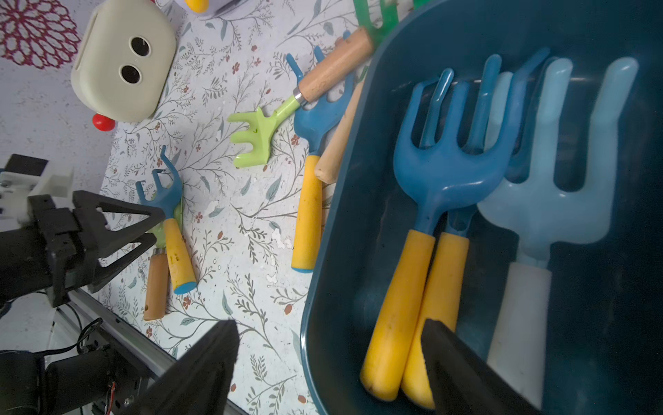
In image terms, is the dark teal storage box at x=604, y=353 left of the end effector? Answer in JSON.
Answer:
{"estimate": false}
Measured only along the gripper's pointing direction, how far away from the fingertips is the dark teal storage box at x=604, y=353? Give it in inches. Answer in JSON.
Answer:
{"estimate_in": 0.6}
